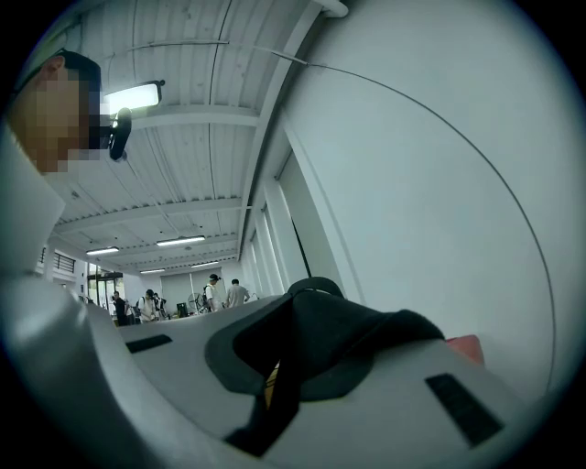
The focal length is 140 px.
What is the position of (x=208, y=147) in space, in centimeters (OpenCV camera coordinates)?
(-110.1, -104.7, 143.5)

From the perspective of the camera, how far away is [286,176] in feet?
5.63

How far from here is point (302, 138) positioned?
959mm

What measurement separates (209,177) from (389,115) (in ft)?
7.67

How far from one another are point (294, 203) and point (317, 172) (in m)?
0.80

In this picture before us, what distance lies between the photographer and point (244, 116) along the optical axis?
1.08 m

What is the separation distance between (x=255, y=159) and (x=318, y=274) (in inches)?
63.91

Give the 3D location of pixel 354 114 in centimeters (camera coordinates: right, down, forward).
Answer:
(30.9, -58.3, 54.9)

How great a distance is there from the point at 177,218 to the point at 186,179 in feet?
4.32

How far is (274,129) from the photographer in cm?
136.1

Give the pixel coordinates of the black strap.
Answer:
(320, 342)

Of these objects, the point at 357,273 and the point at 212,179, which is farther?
the point at 212,179

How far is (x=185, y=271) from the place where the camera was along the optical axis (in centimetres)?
414.2

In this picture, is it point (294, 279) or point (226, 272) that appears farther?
point (226, 272)

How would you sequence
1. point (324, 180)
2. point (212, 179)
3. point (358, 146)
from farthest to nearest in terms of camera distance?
point (212, 179) → point (324, 180) → point (358, 146)

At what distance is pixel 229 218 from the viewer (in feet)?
10.83

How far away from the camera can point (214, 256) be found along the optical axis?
4.45 meters

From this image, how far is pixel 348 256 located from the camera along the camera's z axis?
2.375ft
